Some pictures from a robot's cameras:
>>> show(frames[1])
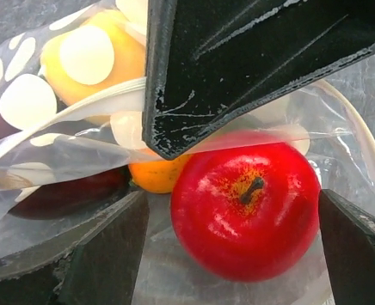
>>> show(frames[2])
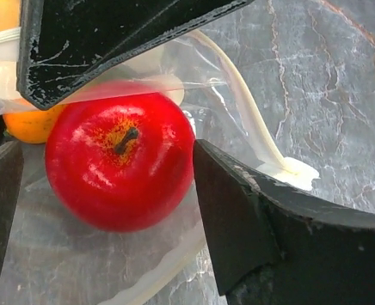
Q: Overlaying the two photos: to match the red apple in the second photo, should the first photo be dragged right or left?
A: Left
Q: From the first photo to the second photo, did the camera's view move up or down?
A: Down
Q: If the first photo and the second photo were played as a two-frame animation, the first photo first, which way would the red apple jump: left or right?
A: Left
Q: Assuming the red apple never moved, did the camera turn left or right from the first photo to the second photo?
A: Right
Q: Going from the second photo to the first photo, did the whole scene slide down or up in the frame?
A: Down
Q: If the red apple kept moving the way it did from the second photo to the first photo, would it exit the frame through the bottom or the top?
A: The bottom
